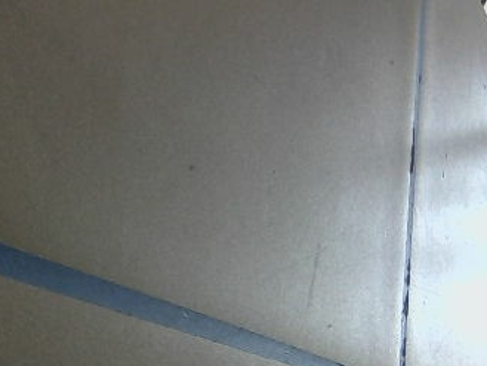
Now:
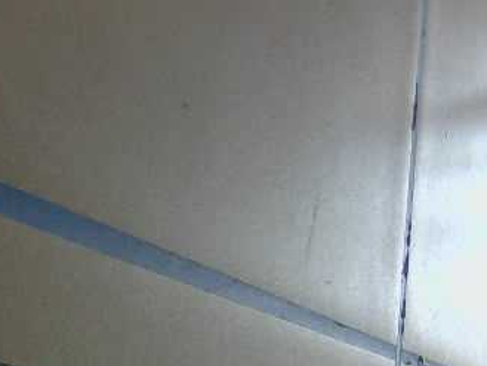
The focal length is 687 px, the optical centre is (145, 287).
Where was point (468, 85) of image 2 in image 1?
[464, 125]
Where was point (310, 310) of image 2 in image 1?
[312, 353]
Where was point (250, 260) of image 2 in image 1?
[255, 309]
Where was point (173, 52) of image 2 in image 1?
[181, 118]
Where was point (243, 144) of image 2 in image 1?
[247, 199]
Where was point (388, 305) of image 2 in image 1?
[389, 345]
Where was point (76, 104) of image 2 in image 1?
[91, 174]
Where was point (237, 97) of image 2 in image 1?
[241, 155]
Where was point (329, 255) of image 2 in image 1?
[330, 299]
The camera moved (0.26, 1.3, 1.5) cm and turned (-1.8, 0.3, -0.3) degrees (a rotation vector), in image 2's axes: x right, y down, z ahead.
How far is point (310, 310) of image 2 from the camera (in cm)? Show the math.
Match in image 1: (312, 353)
Lens distortion: small
With the camera's turn undone = (312, 353) rotated by (1.8, -0.3, 0.3) degrees = (307, 332)
Shift in y = 332 - 310 = 22 px
Pixels from centre = 332 - 287 = 45 px
Depth = (focal length · move down - pixels from centre · move ahead) / shift = (687 · 1.3 - 45 · 1.5) / 22 = (893.1 - 67.5) / 22 = 825.6 / 22 = 37.5 cm
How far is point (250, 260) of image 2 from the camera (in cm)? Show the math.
Match in image 1: (255, 309)
Lens distortion: small
With the camera's turn undone = (255, 309) rotated by (1.8, -0.3, 0.3) degrees = (251, 288)
Shift in y = 288 - 260 = 28 px
Pixels from centre = 288 - 287 = 1 px
Depth = (focal length · move down - pixels from centre · move ahead) / shift = (687 · 1.3 - 1 · 1.5) / 28 = (893.1 - 1.5) / 28 = 891.6 / 28 = 31.8 cm
